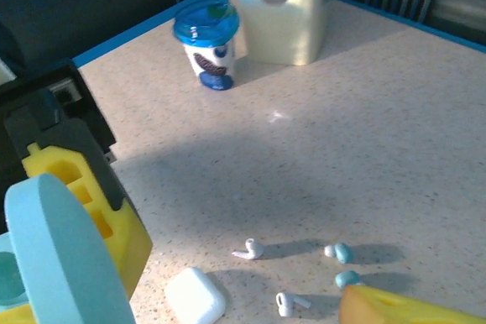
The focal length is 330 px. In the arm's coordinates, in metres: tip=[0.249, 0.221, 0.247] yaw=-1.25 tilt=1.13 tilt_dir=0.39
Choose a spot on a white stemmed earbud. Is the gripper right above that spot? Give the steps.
White stemmed earbud: pixel (255, 248)
Where the gripper would land: below the image
Gap right in the image: about 0.002 m
Gap up in the image: about 0.126 m
Image right, in the arm's axes = (cos(yaw), sin(yaw)) = (cos(-1.25), sin(-1.25)) = (0.315, -0.949)
Image up, in the arm's axes = (-sin(yaw), cos(yaw)) = (0.949, 0.315)
Move = gap right * image right + gap up * image up = 0.002 * (0.315, -0.949) + 0.126 * (0.949, 0.315) = (0.120, 0.038) m
Target = tip + move = (0.249, 0.221) + (0.120, 0.038) = (0.369, 0.259) m
Length of the move = sqrt(0.120^2 + 0.038^2) = 0.126 m
Lined up (within 0.02 m)? 0.126 >= 0.02, so no
